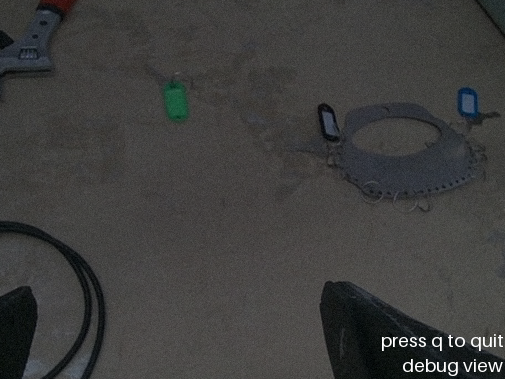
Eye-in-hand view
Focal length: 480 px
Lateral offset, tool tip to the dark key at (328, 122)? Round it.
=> Right by 14 centimeters
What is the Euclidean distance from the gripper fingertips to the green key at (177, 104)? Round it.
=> 36 centimeters
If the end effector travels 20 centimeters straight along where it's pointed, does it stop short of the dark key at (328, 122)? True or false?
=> True
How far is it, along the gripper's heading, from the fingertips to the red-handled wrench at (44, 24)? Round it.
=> 40 centimeters
